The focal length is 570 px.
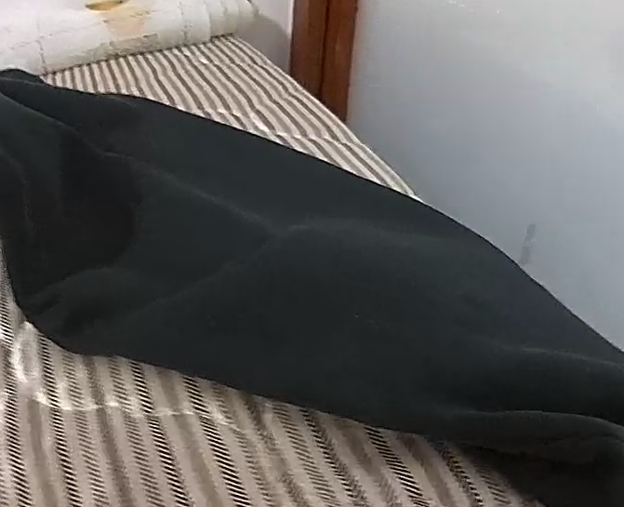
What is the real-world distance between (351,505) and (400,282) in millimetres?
79

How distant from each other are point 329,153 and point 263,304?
16.2cm

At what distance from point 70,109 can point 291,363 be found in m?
0.19

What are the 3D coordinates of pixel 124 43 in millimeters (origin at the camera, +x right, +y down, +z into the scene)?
(-161, -190, 465)

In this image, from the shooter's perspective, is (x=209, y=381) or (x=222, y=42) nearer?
(x=209, y=381)

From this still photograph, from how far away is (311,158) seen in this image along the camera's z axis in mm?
299

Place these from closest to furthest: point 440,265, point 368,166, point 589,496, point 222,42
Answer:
point 589,496 < point 440,265 < point 368,166 < point 222,42

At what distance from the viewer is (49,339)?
7.78 inches

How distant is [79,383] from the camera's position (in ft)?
0.62

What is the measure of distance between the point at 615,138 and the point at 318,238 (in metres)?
0.23

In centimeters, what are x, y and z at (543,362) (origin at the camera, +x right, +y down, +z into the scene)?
(7.3, 3.2, 17.1)

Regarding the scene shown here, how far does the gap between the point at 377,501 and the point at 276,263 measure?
0.296 ft

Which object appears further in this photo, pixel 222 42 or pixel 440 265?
pixel 222 42

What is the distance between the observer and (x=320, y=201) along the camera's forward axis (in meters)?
0.27

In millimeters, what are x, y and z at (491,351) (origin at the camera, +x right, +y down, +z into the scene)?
(57, 30, 177)

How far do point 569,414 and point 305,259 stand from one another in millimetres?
104

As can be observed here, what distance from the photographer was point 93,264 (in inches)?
8.52

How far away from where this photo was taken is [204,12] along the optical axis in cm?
49.5

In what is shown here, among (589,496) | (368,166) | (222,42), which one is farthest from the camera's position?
(222,42)

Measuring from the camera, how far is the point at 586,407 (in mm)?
165

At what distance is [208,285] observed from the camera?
8.02 inches

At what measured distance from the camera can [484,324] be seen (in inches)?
7.65

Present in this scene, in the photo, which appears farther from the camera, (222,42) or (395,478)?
(222,42)
